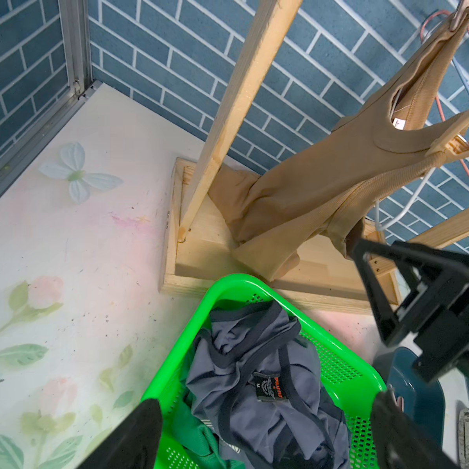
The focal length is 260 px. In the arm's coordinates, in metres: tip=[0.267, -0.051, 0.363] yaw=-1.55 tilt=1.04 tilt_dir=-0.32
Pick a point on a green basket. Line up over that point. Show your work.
Green basket: pixel (235, 280)
Where the gripper would land: (139, 400)
Gap right in the picture ≈ 0.093 m
Gap up in the picture ≈ 0.150 m
Picture right, in the arm's axes = (cos(yaw), sin(yaw)) = (cos(-1.55), sin(-1.55)) = (0.021, -1.000)
Picture up, in the arm's axes = (-sin(yaw), cos(yaw)) = (1.000, 0.021)
Move = gap right * picture right + gap up * picture up = 0.093 * (0.021, -1.000) + 0.150 * (1.000, 0.021) = (0.152, -0.090) m
Goal = tip + move = (0.267, -0.051) + (0.152, -0.090) = (0.419, -0.141) m
Length of the move = sqrt(0.152^2 + (-0.090)^2) = 0.177 m
Lined up before moving (within 0.02 m)? 0.177 >= 0.02, so no
